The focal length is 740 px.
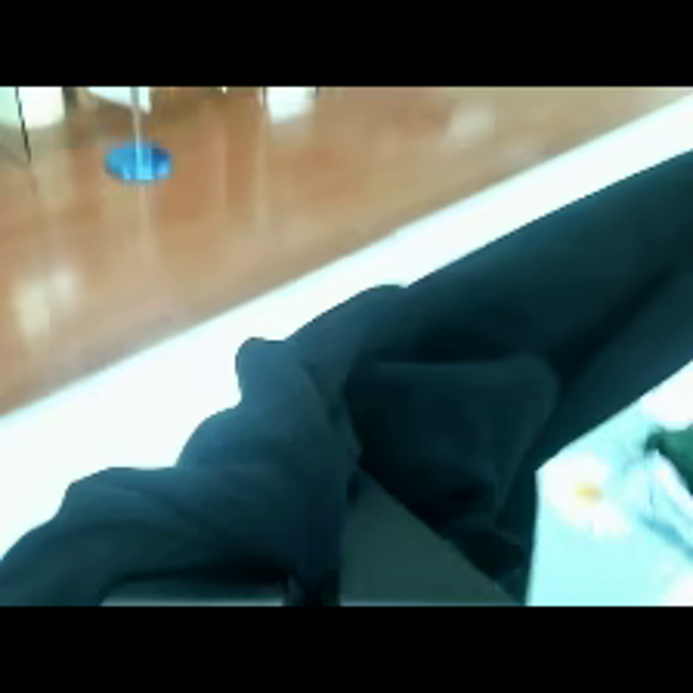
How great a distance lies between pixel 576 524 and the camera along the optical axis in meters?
0.852

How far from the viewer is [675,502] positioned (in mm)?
880

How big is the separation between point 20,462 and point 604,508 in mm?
674

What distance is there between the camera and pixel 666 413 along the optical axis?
39.26 inches

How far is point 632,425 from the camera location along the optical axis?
97.5 centimetres

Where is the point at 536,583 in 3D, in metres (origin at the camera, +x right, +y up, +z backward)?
(0.228, -0.240, -0.794)

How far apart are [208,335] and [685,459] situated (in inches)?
24.67

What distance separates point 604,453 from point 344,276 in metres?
0.446

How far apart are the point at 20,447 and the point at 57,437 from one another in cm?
4.1

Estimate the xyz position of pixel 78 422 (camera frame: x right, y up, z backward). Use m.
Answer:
(-0.290, -0.076, -0.884)

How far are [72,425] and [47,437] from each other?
0.031m

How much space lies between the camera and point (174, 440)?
877 mm

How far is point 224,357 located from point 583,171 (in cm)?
86.1

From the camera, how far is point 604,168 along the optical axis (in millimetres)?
1459

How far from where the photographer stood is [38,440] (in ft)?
2.819

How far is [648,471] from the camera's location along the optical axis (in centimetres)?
91.6

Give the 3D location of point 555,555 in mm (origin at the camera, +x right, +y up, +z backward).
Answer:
(257, -217, -821)

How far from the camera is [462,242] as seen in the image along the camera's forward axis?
1.227 m
